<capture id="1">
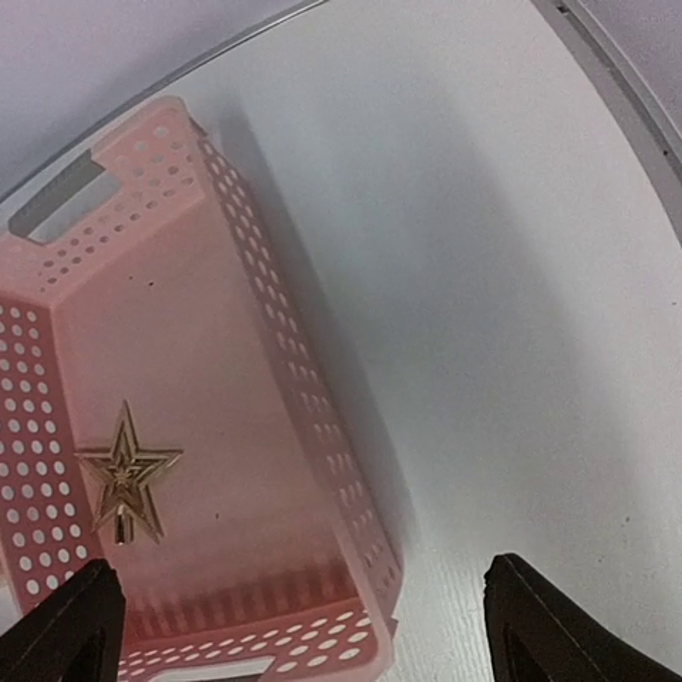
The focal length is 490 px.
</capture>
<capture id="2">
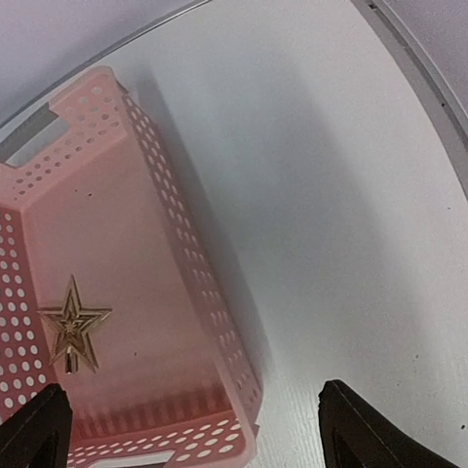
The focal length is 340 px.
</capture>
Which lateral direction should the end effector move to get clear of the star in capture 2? Right.
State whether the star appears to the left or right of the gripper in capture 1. Left.
